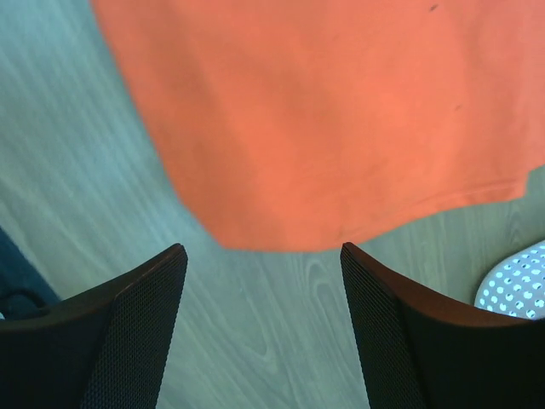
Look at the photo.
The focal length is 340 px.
If you measured from the camera, would the spot at (6,132) or the spot at (351,66) be closer? Answer: The spot at (6,132).
What distance is the spot at (346,117) from the camera at? Answer: 250 mm.
What distance is the spot at (210,168) from the camera at? Answer: 239 mm.
please estimate depth for the spot at (248,287) Answer: 288 mm.
Please report the distance between the lens and the spot at (198,383). Answer: 317 mm.
i need the depth for the spot at (273,145) Answer: 244 mm.
